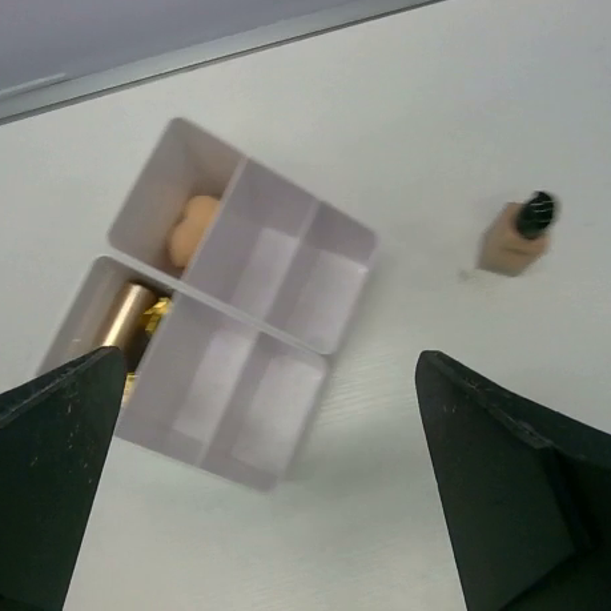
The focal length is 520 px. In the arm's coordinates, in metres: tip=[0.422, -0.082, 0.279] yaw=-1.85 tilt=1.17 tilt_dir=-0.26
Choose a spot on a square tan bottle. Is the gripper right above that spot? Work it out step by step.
Square tan bottle: at (517, 237)
Where the gripper would land: (302, 415)
Error right in the image ≈ 0.151 m
Error up in the image ≈ 0.116 m
Image right, in the arm's axes = (cos(yaw), sin(yaw)) = (cos(-1.85), sin(-1.85)) = (-0.276, -0.961)
Image up, in the arm's axes = (-sin(yaw), cos(yaw)) = (0.961, -0.276)
Move = error right * image right + error up * image up = 0.151 * (-0.276, -0.961) + 0.116 * (0.961, -0.276) = (0.070, -0.177) m
Goal = tip + move = (0.422, -0.082) + (0.070, -0.177) = (0.492, -0.259) m
Length of the move = sqrt(0.070^2 + (-0.177)^2) = 0.190 m
Lined up (within 0.02 m)? 0.190 >= 0.02, so no
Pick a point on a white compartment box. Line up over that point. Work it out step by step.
White compartment box: at (233, 365)
Where the gripper would land: (302, 415)
Error right in the image ≈ -0.054 m
Error up in the image ≈ 0.039 m
Image right, in the arm's axes = (cos(yaw), sin(yaw)) = (cos(-1.85), sin(-1.85)) = (-0.276, -0.961)
Image up, in the arm's axes = (-sin(yaw), cos(yaw)) = (0.961, -0.276)
Move = error right * image right + error up * image up = -0.054 * (-0.276, -0.961) + 0.039 * (0.961, -0.276) = (0.052, 0.041) m
Goal = tip + move = (0.422, -0.082) + (0.052, 0.041) = (0.474, -0.041) m
Length of the move = sqrt(0.052^2 + 0.041^2) = 0.066 m
Lined up already (within 0.02 m)? 0.066 >= 0.02, so no
